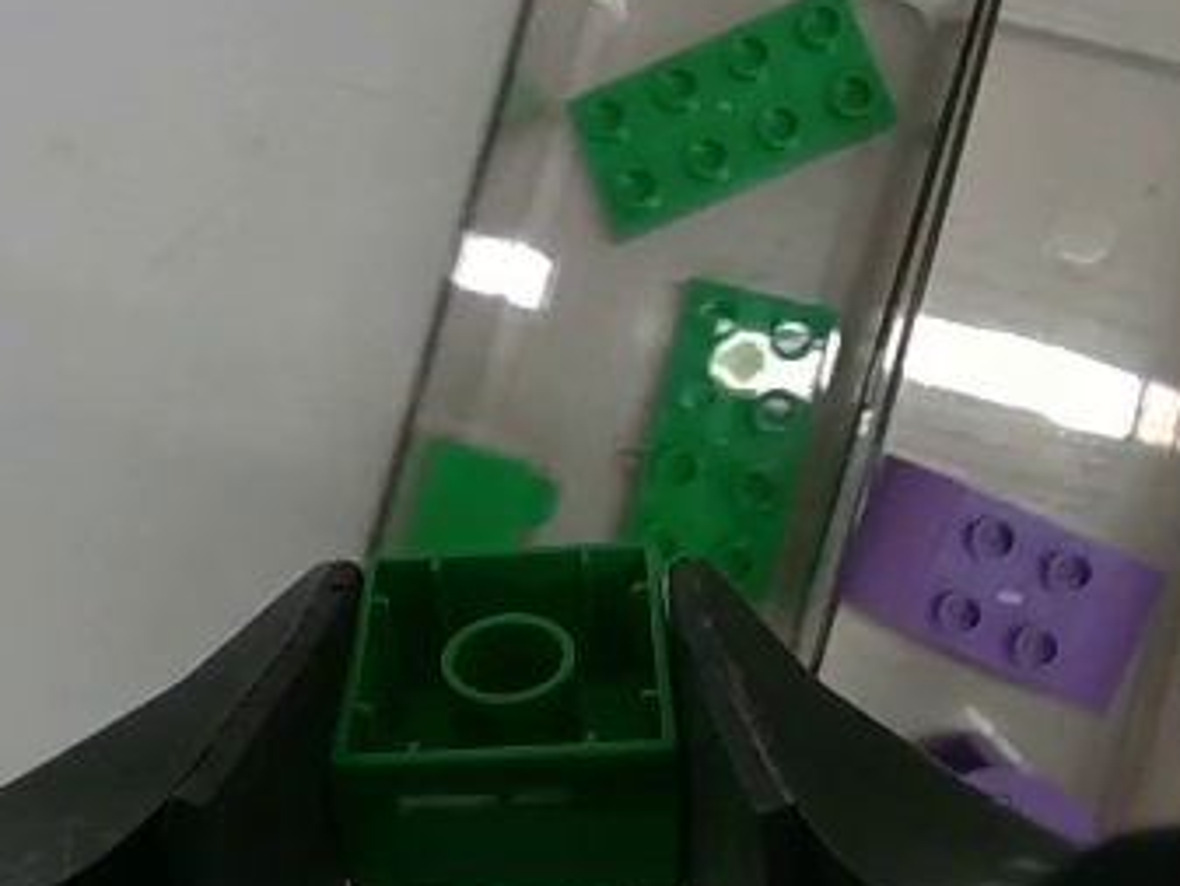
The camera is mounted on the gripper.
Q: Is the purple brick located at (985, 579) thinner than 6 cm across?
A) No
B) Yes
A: B
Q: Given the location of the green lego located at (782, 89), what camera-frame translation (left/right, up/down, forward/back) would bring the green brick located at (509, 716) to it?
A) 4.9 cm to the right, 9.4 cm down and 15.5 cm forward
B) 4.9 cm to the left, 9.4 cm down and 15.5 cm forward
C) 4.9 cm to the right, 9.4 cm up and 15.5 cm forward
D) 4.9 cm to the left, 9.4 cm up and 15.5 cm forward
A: C
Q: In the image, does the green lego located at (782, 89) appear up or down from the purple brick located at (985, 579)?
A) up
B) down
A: A
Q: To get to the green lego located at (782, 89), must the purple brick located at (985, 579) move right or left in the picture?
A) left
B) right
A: A
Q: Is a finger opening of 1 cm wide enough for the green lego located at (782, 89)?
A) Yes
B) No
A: B
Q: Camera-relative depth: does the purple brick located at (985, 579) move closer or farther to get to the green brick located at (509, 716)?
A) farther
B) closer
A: B
